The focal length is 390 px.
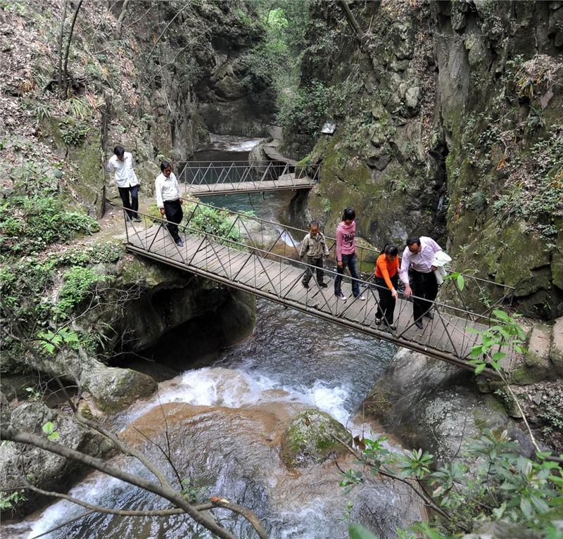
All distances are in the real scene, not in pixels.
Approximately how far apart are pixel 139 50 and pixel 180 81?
262 inches

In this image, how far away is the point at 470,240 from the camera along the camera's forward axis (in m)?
9.21

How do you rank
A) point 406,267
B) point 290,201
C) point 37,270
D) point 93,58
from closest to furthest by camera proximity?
point 406,267
point 37,270
point 93,58
point 290,201

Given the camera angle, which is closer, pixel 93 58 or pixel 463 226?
pixel 463 226

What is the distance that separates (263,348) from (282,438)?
143 inches

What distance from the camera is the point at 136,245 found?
27.4 ft

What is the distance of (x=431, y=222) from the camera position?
13.4m

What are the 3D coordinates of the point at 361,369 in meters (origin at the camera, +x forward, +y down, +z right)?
(9.26, 2.36, 1.89)

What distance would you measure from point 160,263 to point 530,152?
8.11m

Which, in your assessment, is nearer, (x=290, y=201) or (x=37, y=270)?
(x=37, y=270)

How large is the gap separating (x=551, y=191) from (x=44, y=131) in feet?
36.9

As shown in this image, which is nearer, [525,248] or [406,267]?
[406,267]

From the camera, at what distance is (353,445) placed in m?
6.65

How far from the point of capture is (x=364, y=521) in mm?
5477

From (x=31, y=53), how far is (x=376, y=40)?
37.7 ft

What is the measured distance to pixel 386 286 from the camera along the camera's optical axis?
634 centimetres

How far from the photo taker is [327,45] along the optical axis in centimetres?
1761

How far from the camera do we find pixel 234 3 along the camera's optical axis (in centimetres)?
2672

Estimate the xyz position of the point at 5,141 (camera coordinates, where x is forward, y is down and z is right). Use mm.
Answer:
(8758, -2867, -6183)

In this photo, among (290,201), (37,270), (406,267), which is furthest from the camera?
(290,201)

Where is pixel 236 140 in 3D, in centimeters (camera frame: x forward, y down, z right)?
(3112, -1030, -356)

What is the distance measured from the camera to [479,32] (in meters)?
10.2

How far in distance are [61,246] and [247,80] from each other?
25.1 meters
